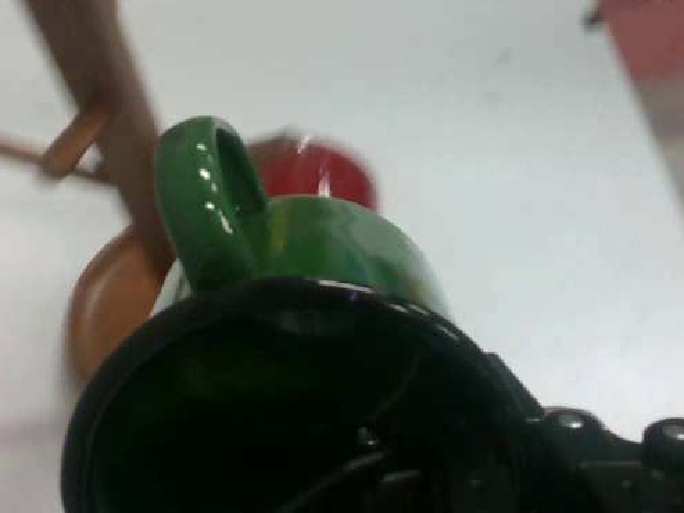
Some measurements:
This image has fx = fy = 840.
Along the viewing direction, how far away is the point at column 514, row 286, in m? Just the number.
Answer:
0.483
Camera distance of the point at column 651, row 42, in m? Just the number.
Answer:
1.302
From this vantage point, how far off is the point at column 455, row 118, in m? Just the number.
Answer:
0.554
